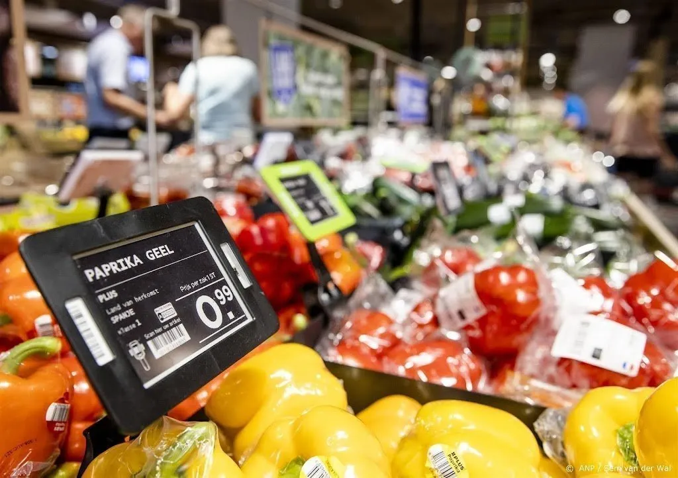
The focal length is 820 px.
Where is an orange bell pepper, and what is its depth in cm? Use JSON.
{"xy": [80, 410], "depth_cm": 48.8}
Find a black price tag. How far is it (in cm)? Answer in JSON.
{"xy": [151, 304], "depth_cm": 39.6}
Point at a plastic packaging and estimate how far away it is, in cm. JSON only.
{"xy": [167, 453], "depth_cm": 38.6}
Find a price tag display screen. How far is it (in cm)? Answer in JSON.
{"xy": [159, 300], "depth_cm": 40.1}
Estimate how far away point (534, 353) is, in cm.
58.4
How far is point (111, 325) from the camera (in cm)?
37.2
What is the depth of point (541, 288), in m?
0.61
